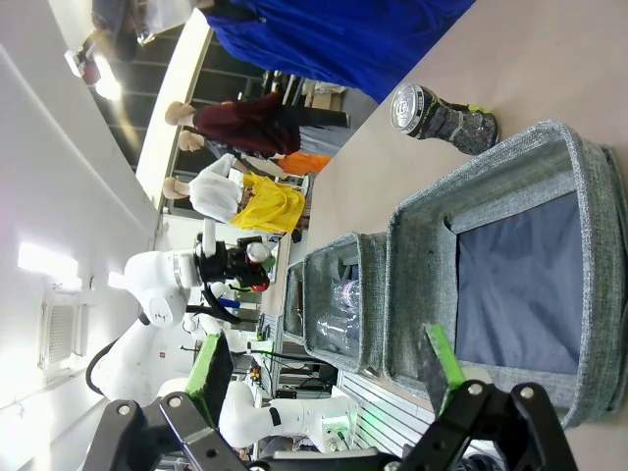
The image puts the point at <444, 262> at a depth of 44.4 centimeters.
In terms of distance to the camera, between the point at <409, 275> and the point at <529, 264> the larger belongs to the point at <409, 275>.
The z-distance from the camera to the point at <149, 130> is 477.8 centimeters.
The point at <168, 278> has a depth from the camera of 69.8 centimeters.
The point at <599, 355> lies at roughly 17.1 centimeters from the camera.
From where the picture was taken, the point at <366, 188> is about 79.4 centimeters away.
